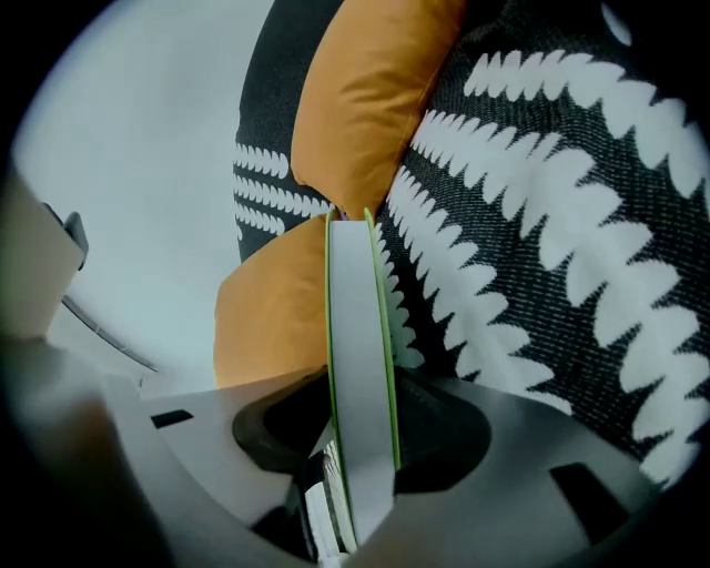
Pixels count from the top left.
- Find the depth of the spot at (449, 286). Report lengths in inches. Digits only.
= 3.6
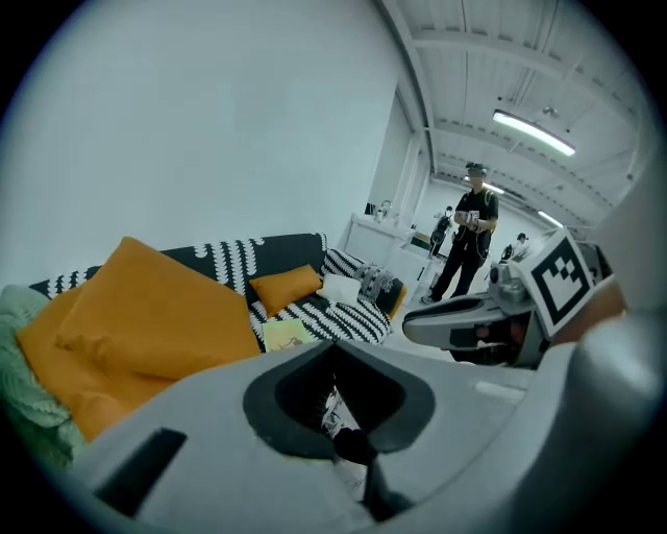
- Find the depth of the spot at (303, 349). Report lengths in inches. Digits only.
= 3.6
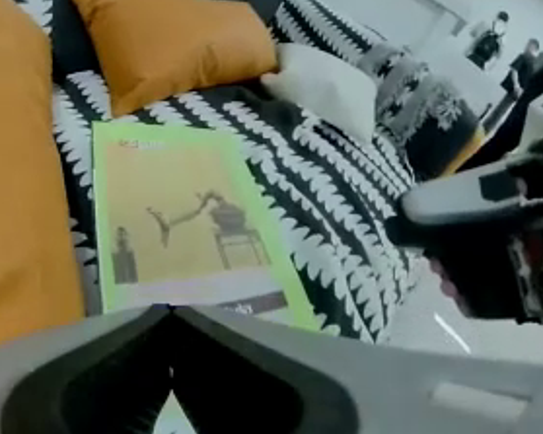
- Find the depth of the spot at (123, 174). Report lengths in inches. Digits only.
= 8.9
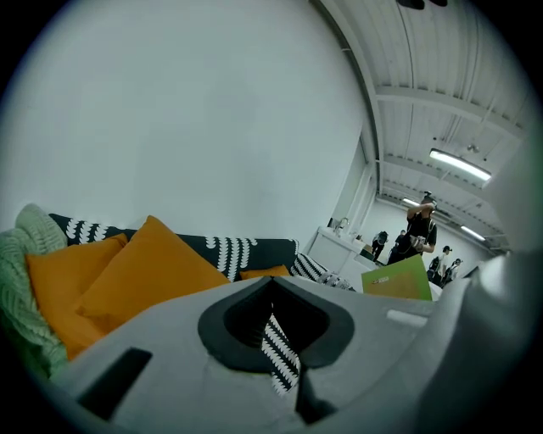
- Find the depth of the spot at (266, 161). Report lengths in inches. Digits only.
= 25.6
